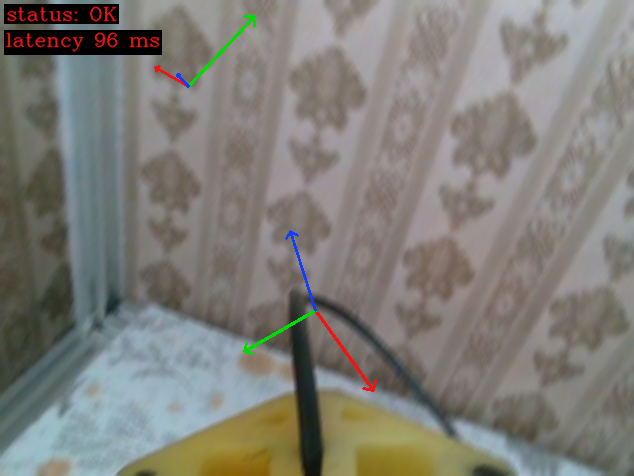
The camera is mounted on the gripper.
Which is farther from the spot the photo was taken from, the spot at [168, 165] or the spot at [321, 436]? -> The spot at [168, 165].
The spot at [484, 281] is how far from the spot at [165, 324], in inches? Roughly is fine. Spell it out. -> Fourteen inches.
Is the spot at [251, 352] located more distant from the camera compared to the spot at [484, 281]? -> Yes.
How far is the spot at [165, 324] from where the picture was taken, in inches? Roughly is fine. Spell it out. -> Twenty-one inches.
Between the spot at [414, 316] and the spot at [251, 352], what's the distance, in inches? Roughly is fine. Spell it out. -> Seven inches.
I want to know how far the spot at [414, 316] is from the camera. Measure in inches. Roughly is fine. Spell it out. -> Nineteen inches.
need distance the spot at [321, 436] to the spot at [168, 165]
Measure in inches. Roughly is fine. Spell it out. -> Eighteen inches.
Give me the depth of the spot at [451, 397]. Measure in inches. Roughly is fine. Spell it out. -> Twenty-one inches.
